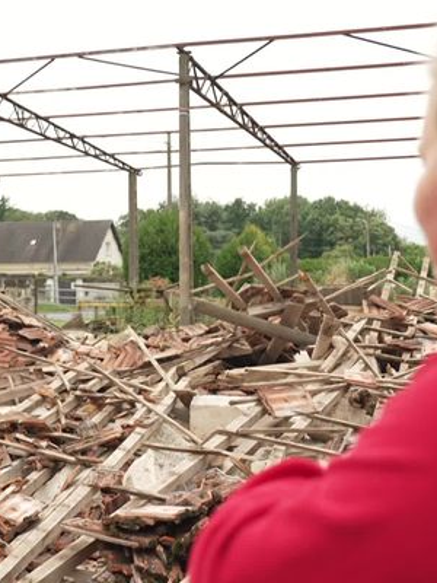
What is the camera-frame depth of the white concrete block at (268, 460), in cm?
607.0
